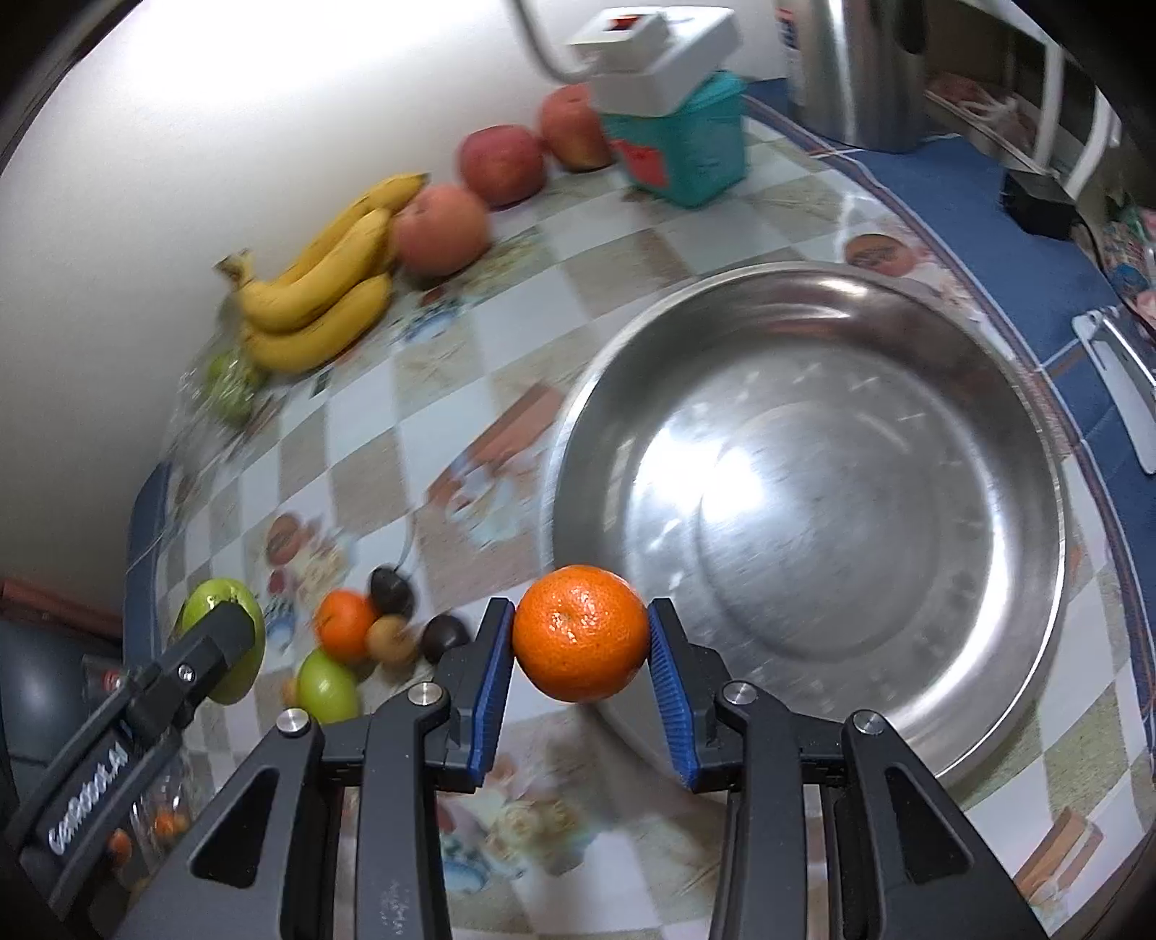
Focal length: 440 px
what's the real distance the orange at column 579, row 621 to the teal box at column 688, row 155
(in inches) 10.4 in.
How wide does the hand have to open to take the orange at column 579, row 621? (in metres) 0.034 m.
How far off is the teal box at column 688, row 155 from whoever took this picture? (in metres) 0.202 m.
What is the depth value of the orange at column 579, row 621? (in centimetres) 10.3 cm.
